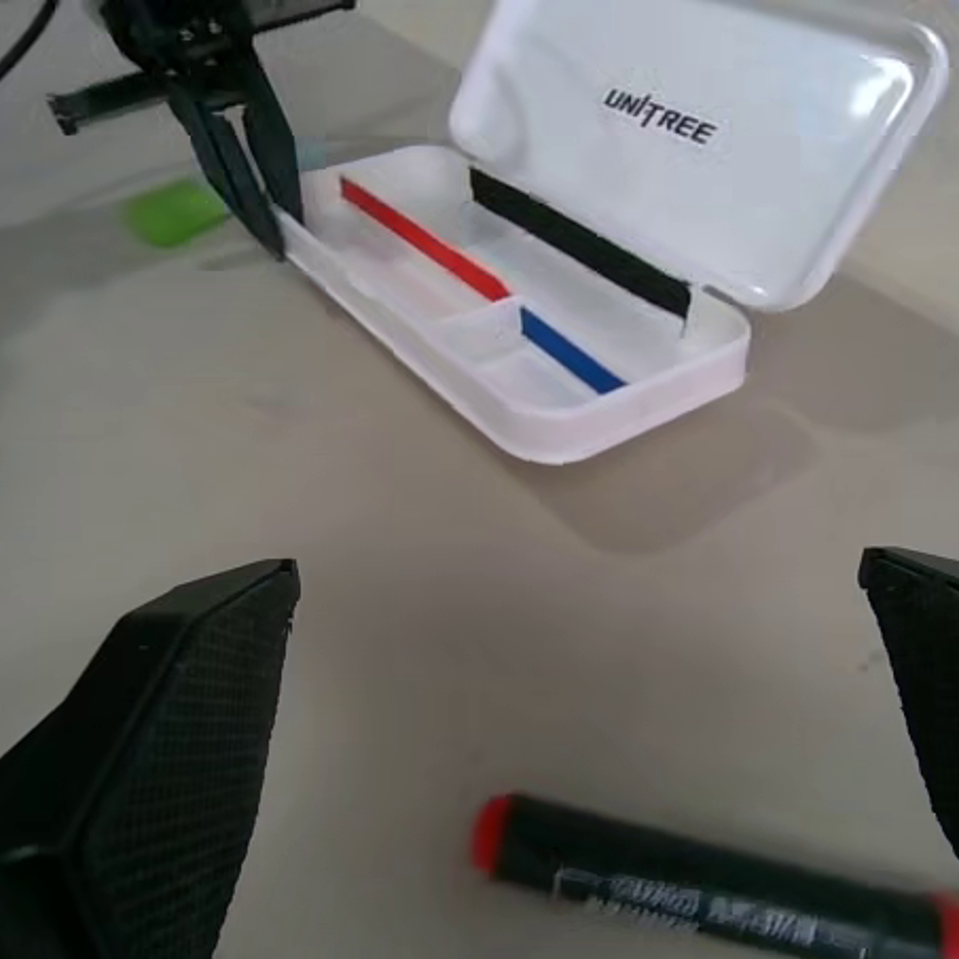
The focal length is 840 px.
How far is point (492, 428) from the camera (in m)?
0.24
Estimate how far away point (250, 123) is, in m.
0.32
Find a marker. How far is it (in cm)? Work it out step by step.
Position in the image: (907, 941)
Endpoints: (751, 944), (772, 862)
Apparent size = √((772 − 751)² + (944 − 862)²) = 85 px
Real size ≈ 1.6 cm
Distance = focal length × real size / apparent size = 840 × 1.6 / 85 = 15.8 cm
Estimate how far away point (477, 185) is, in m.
0.35
